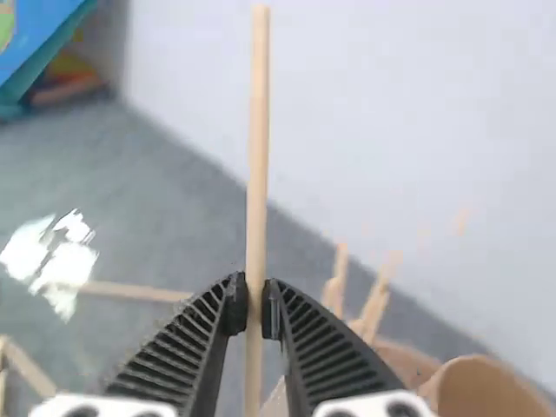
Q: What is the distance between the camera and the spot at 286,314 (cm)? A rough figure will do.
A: 11 cm
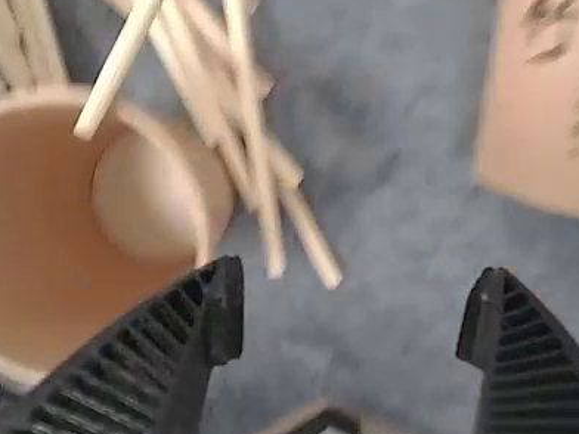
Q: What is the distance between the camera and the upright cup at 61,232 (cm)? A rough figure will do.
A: 24 cm
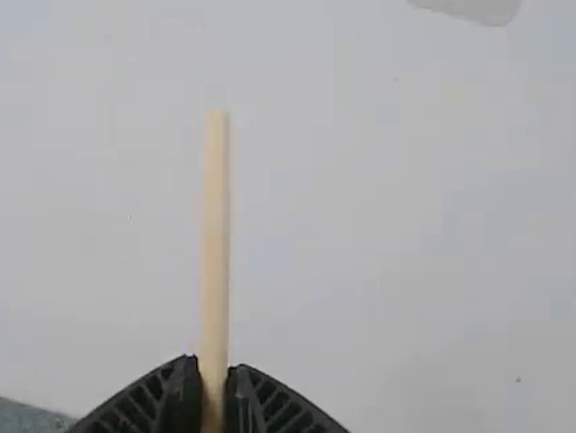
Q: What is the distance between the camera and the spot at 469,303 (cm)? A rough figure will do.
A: 37 cm
